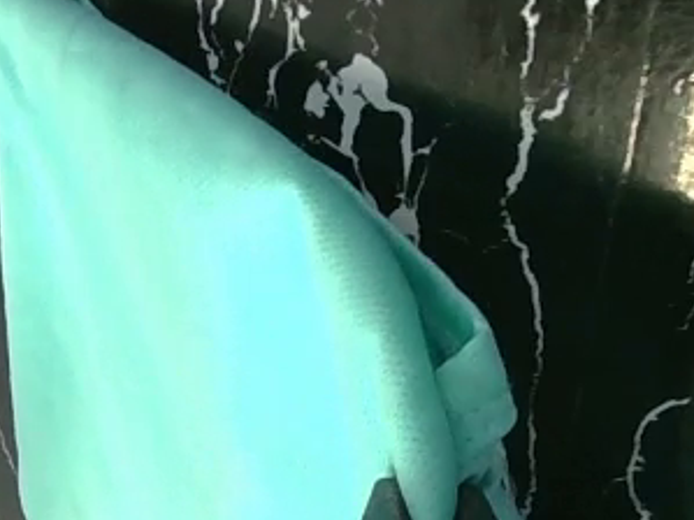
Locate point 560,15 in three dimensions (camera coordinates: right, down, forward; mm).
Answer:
(38, -43, 166)

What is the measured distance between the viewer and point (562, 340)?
0.181 metres

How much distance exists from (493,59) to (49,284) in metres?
0.154

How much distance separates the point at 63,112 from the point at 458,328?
0.128 m

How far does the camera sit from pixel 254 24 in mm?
218

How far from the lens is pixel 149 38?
245 mm

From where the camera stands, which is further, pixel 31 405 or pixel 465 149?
pixel 31 405

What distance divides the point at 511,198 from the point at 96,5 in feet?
0.439

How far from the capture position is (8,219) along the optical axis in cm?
27.1

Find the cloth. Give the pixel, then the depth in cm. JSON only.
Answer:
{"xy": [205, 354], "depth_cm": 21.3}

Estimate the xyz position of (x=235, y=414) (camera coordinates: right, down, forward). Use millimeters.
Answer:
(-25, 36, 210)

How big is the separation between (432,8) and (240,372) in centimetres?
8.6

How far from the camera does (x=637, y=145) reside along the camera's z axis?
0.161m

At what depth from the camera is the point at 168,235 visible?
0.678 ft

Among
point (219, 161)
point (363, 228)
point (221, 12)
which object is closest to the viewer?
point (363, 228)

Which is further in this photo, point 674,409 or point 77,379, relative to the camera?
point 77,379

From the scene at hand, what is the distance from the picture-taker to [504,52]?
17.5cm

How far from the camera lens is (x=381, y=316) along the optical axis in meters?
0.139
